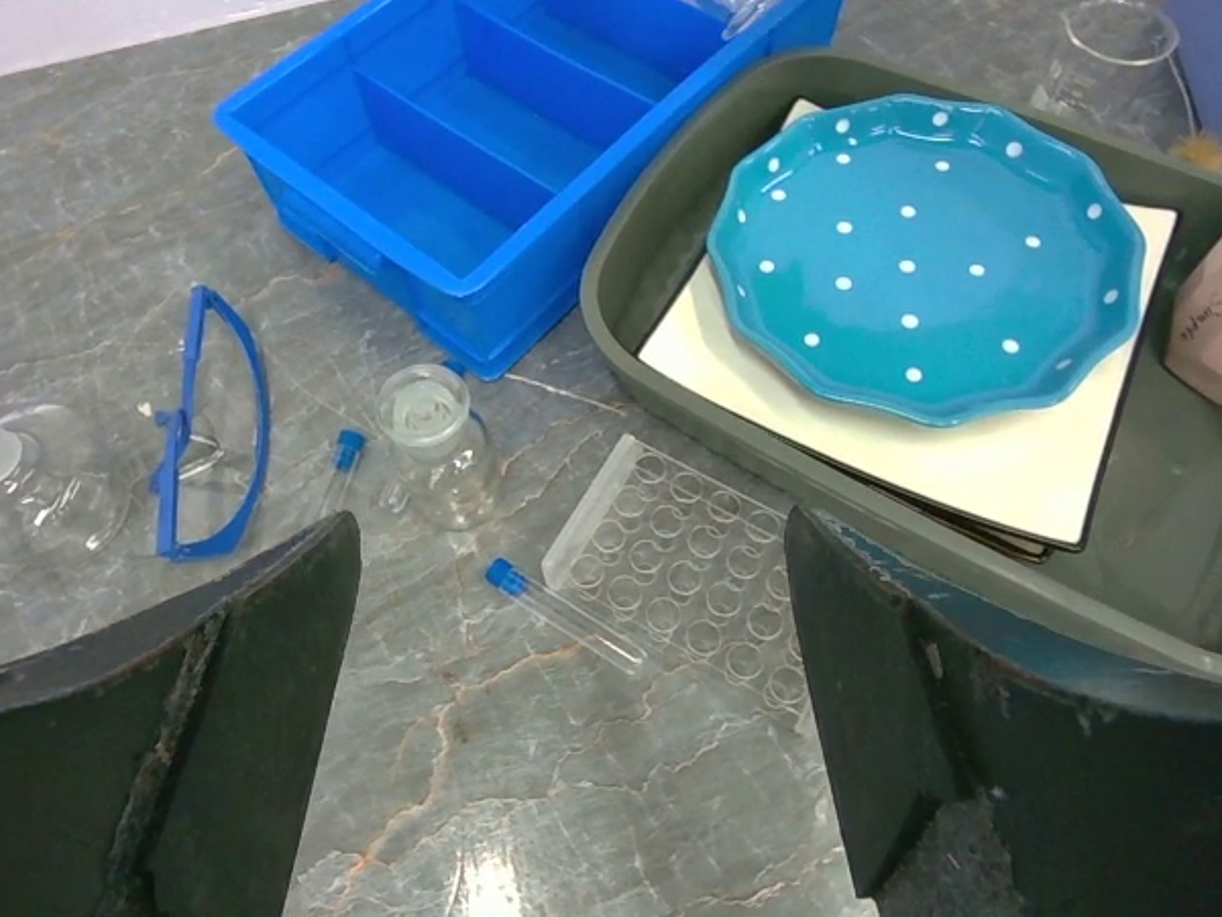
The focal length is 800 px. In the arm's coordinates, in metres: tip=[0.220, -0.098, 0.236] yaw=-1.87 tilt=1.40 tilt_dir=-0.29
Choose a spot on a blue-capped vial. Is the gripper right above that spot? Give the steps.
Blue-capped vial: at (567, 614)
Spot straight below the gripper: (607, 732)
Gap right in the image ~ -0.018 m
Gap up in the image ~ 0.052 m
Image right, in the arm's axes = (cos(yaw), sin(yaw)) = (cos(-1.87), sin(-1.87)) = (-0.295, -0.956)
Image up, in the arm's axes = (-sin(yaw), cos(yaw)) = (0.956, -0.295)
Move = gap right * image right + gap up * image up = -0.018 * (-0.295, -0.956) + 0.052 * (0.956, -0.295) = (0.055, 0.002) m
Target = tip + move = (0.220, -0.098) + (0.055, 0.002) = (0.275, -0.096) m
Length of the move = sqrt(0.055**2 + 0.002**2) = 0.055 m
Lined up (within 0.02 m)? 0.055 >= 0.02, so no
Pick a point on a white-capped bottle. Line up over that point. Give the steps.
White-capped bottle: at (1, 469)
Spot straight below the gripper: (607, 732)
Gap right in the image ~ -0.263 m
Gap up in the image ~ 0.101 m
Image right, in the arm's axes = (cos(yaw), sin(yaw)) = (cos(-1.87), sin(-1.87)) = (-0.295, -0.956)
Image up, in the arm's axes = (-sin(yaw), cos(yaw)) = (0.956, -0.295)
Move = gap right * image right + gap up * image up = -0.263 * (-0.295, -0.956) + 0.101 * (0.956, -0.295) = (0.174, 0.222) m
Target = tip + move = (0.220, -0.098) + (0.174, 0.222) = (0.394, 0.124) m
Length of the move = sqrt(0.174**2 + 0.222**2) = 0.282 m
Lined up to begin with (within 0.02 m)? 0.282 >= 0.02, so no
